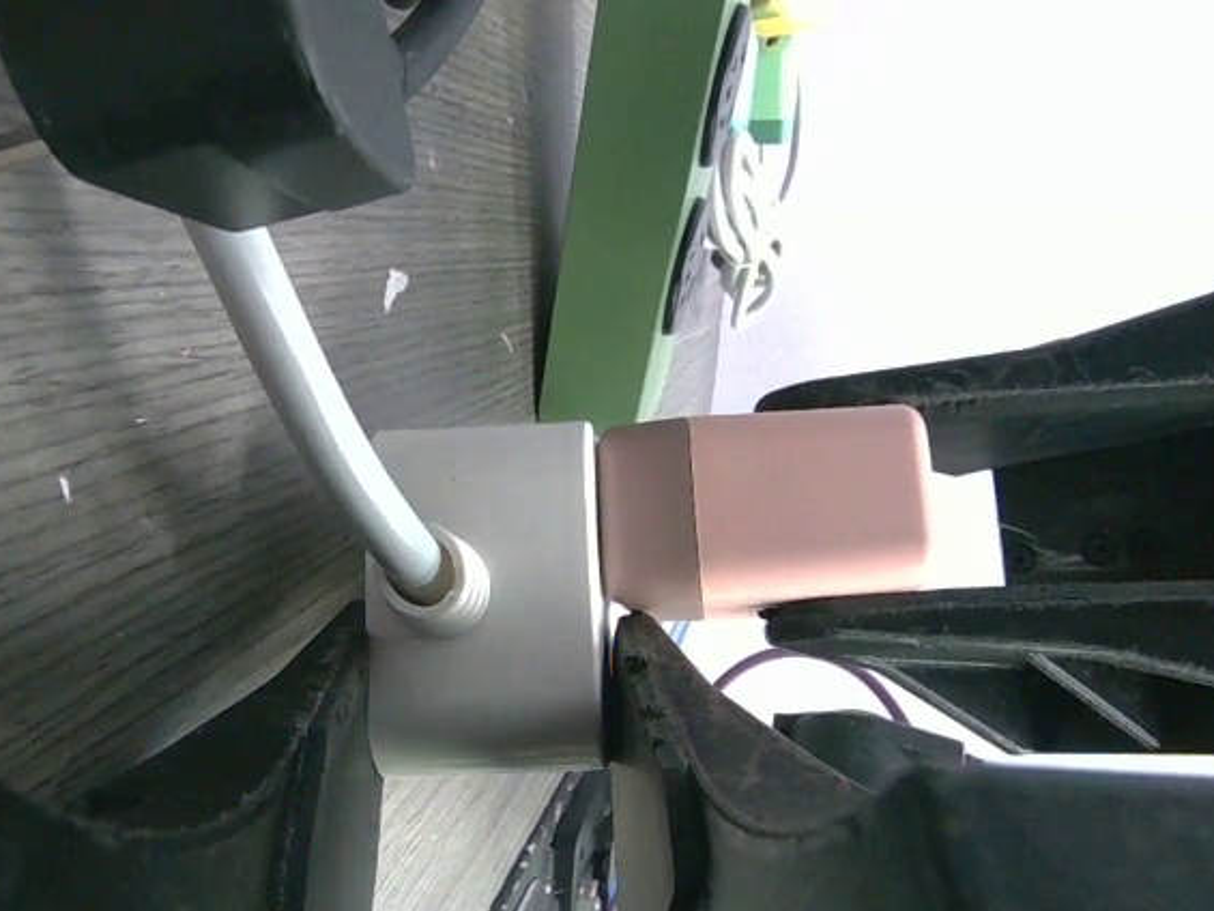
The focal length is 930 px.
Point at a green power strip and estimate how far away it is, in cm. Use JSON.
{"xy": [669, 52], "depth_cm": 20.1}
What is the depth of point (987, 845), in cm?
3.4
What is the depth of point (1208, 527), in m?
0.161
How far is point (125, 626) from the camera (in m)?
0.113
